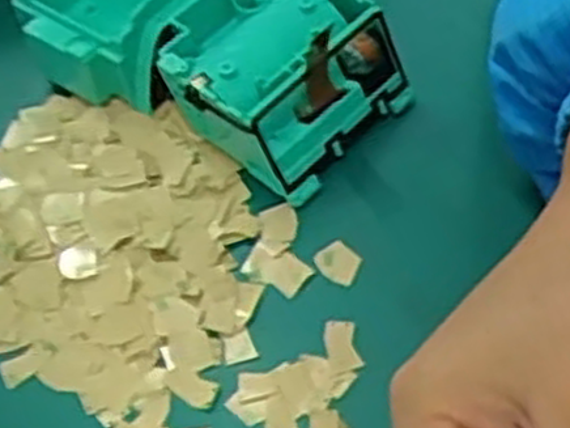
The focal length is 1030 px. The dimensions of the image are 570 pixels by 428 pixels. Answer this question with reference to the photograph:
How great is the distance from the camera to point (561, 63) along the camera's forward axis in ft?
1.056

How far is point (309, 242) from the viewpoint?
38.7 cm

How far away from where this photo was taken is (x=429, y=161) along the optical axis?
0.409m

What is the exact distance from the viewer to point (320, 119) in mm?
394

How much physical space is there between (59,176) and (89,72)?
1.65 inches

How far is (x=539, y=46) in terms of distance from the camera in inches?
12.80

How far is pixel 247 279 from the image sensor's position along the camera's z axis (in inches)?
15.03

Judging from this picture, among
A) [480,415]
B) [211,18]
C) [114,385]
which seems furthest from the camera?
[211,18]

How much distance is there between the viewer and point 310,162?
397 mm

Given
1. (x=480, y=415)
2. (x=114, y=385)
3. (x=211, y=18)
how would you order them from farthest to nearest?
(x=211, y=18) → (x=114, y=385) → (x=480, y=415)

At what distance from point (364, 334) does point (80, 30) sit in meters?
0.160

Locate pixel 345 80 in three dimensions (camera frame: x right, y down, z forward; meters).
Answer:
(0.024, -0.051, 0.401)

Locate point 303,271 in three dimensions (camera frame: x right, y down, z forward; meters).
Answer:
(0.007, 0.021, 0.378)

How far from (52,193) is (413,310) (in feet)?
0.476

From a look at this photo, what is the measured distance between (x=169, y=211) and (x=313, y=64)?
0.076m

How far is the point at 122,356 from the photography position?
1.205 feet

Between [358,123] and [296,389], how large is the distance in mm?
111

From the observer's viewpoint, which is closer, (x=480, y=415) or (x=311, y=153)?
(x=480, y=415)

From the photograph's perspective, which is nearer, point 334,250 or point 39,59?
point 334,250

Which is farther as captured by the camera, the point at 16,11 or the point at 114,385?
the point at 16,11

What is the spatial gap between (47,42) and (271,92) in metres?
0.097

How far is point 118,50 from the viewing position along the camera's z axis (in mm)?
403

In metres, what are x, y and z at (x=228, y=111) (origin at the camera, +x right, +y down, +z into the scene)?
(-0.020, -0.036, 0.374)
